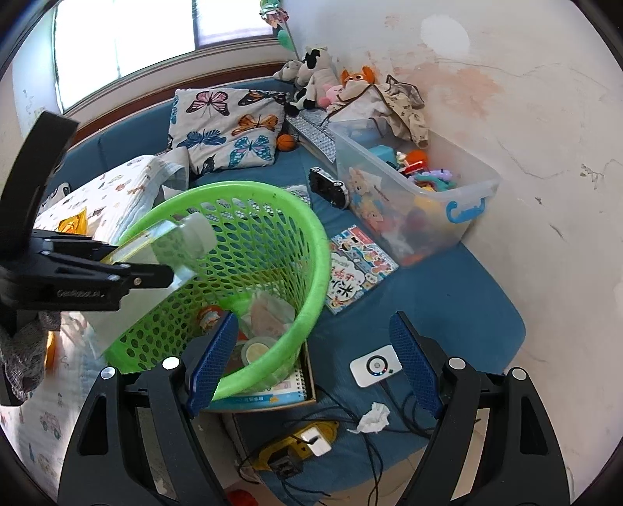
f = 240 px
How far away does the bottle near (171,241) sit from the point where this was shot?

approximately 176 mm

Is the picture book near (358,268) farther from the camera than point (413,190)? (Y/N)

Y

Give me the depth of point (203,427).

approximately 282 mm

How much further from the lens than point (209,256) is point (235,166)?

approximately 596 mm

From where this photo was taken, how far away is point (436,110)?

approximately 572 mm

